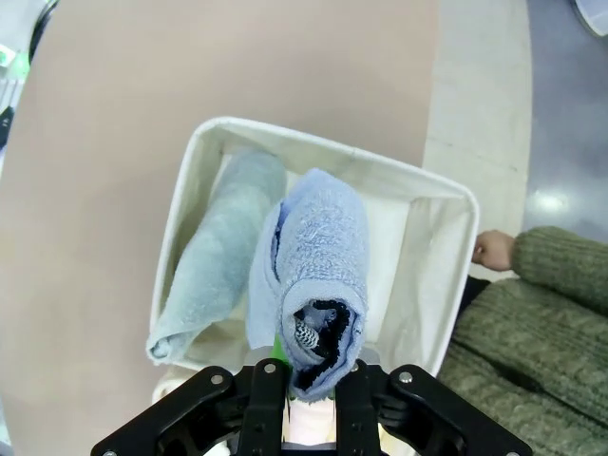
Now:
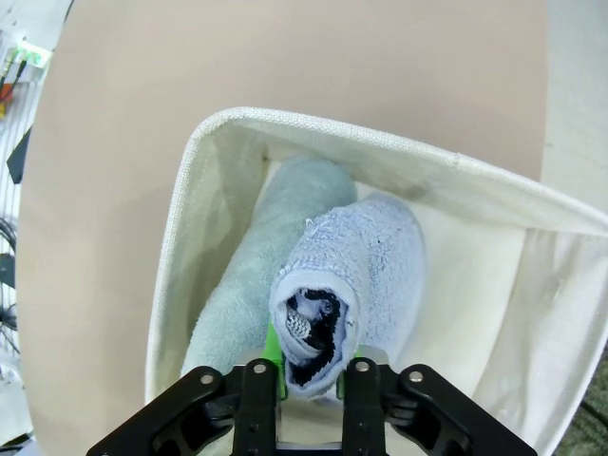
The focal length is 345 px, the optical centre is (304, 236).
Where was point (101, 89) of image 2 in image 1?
[81, 92]
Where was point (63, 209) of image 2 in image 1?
[45, 194]
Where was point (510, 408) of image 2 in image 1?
[409, 327]
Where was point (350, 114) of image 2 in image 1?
[281, 119]
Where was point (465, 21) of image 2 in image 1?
[371, 49]
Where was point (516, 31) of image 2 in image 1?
[411, 56]
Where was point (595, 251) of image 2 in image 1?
[455, 209]
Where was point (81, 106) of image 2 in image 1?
[62, 106]
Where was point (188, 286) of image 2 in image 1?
[180, 236]
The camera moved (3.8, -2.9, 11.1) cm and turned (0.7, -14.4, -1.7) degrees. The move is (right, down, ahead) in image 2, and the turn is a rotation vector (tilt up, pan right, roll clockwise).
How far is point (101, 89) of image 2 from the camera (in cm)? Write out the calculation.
Same point in image 1: (81, 92)
Lens distortion: too large to triangulate
Estimated depth ≈ 31.9 cm
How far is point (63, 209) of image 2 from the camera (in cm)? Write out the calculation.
Same point in image 1: (45, 194)
Lens distortion: too large to triangulate
Estimated depth ≈ 33.4 cm
